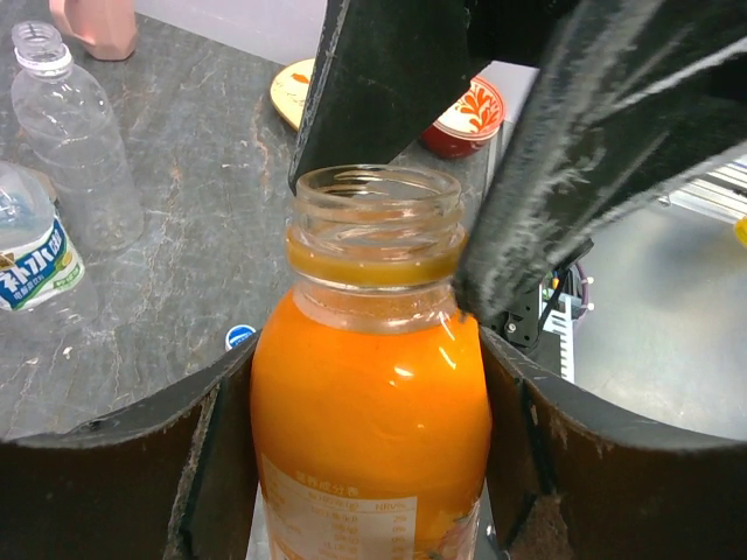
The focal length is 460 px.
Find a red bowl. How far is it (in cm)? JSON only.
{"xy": [468, 125], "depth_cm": 64.8}
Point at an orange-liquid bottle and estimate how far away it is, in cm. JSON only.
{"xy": [371, 411], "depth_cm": 8.9}
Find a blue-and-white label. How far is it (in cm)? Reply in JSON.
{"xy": [40, 268], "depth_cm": 31.7}
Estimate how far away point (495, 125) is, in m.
0.61
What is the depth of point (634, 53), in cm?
6.6
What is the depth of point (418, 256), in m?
0.09
